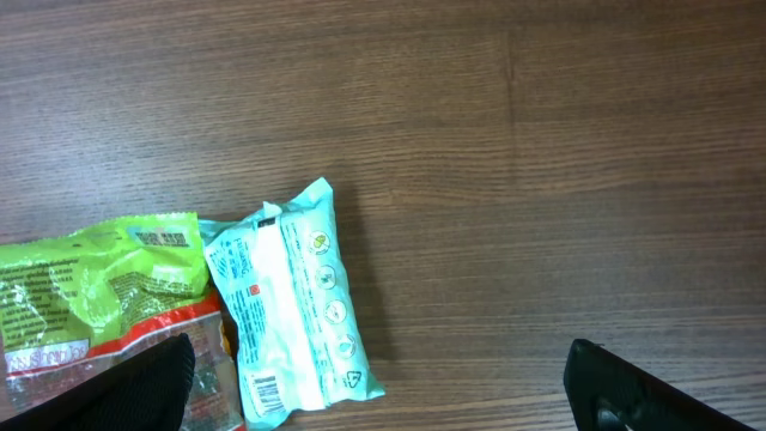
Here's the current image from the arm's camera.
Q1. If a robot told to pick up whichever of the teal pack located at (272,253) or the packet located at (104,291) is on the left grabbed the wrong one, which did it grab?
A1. The teal pack

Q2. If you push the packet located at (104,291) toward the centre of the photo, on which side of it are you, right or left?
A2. Left

